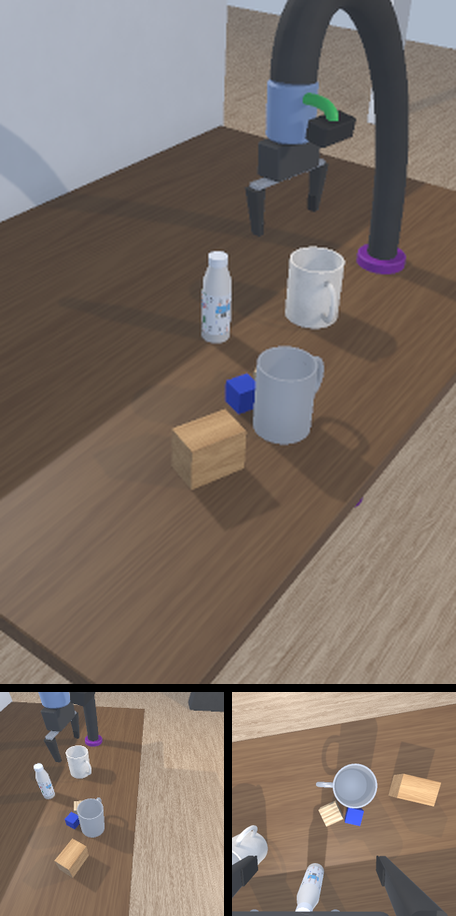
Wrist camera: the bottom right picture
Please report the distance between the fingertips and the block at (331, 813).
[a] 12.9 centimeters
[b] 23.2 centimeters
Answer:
[b] 23.2 centimeters
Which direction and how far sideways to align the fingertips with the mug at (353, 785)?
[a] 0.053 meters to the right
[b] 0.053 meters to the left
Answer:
[a] 0.053 meters to the right
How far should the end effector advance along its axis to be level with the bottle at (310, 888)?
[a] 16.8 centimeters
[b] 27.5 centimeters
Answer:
[a] 16.8 centimeters
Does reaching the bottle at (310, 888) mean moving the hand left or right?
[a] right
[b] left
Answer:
[b] left
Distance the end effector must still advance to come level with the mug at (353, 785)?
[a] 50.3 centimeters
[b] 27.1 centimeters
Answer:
[b] 27.1 centimeters
